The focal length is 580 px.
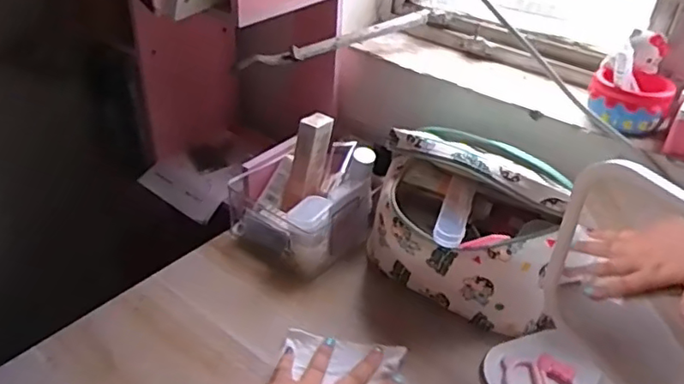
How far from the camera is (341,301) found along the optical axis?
66.4 centimetres

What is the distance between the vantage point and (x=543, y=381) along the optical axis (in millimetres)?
568

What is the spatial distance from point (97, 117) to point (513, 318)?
0.788m

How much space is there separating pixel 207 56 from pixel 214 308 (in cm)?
39.6

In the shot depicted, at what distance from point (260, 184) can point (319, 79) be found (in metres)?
0.257

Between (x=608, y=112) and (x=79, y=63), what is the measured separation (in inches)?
30.58

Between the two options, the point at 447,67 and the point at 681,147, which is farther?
the point at 447,67

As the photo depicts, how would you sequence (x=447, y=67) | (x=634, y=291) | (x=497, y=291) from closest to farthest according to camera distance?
(x=497, y=291)
(x=634, y=291)
(x=447, y=67)

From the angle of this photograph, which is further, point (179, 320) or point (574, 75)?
point (574, 75)

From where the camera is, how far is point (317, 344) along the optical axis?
0.594 metres

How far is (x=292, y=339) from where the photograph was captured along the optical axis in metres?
0.600

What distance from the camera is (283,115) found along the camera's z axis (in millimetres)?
938

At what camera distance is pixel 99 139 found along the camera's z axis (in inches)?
41.85

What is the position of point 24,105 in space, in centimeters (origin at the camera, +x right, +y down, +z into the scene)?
(-51.1, -13.9, 92.6)

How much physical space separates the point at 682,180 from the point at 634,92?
0.106m

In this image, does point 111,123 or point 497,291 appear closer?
point 497,291

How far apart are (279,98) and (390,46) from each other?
0.209 meters

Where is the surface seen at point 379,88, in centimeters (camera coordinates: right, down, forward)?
(5.2, -14.3, 79.8)

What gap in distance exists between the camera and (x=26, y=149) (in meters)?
0.985

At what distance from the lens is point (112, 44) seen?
92.6 centimetres

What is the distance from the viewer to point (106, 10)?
2.865ft

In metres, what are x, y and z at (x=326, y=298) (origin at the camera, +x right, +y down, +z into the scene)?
(-0.018, 0.123, 0.663)

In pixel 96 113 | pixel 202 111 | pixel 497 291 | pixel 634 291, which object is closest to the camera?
pixel 497 291
